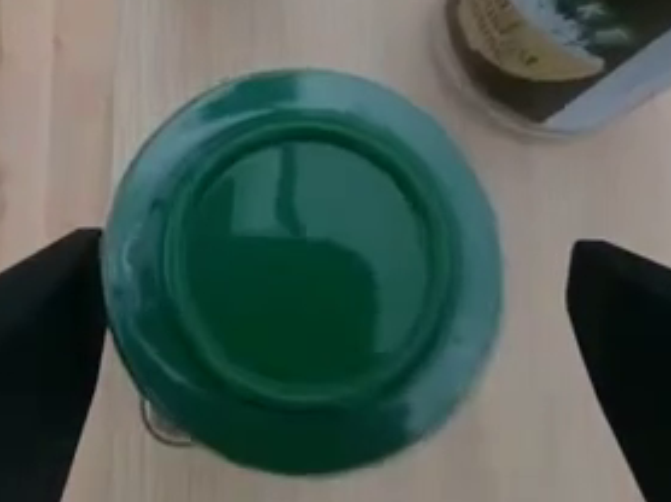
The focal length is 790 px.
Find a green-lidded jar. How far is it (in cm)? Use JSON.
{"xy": [298, 269], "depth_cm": 8.4}
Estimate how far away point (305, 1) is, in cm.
21.2
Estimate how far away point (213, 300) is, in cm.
8.4
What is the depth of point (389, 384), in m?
0.083
